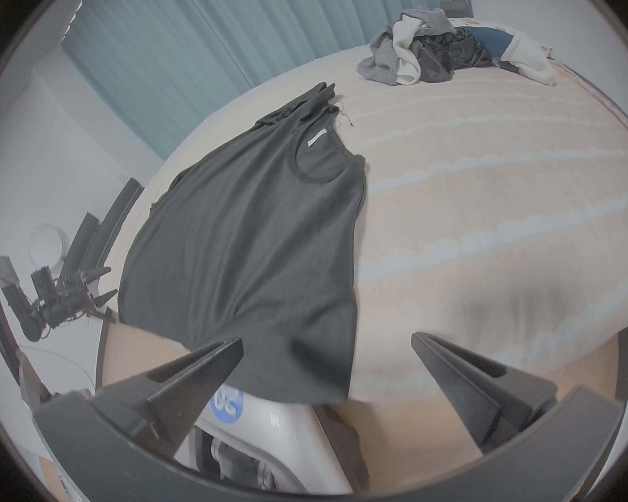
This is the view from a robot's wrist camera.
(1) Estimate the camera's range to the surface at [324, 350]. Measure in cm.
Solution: The depth is 11.2 centimeters.
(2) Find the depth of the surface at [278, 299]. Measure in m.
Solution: Roughly 0.138 meters.
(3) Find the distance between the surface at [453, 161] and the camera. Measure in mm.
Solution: It's 131 millimeters away.
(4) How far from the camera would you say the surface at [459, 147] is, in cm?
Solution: That's 13.5 centimeters.
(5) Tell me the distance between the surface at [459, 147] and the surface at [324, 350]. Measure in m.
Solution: Close to 0.219 meters.
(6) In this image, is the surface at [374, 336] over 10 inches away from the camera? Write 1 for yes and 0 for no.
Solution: 0
